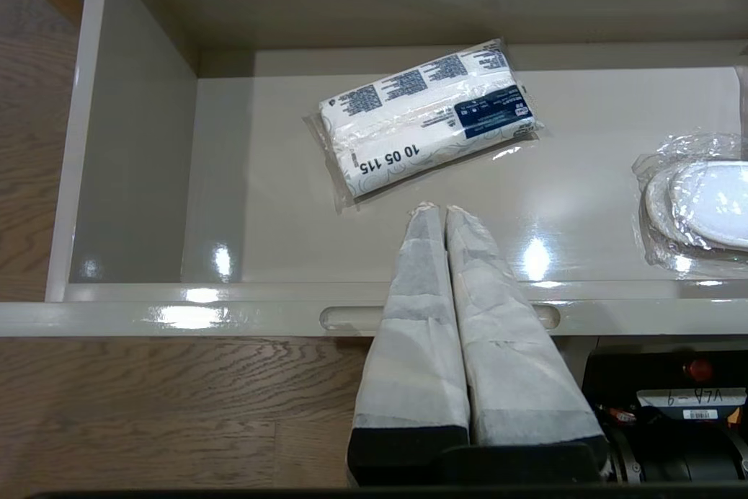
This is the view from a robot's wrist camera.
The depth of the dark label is seventeen inches.
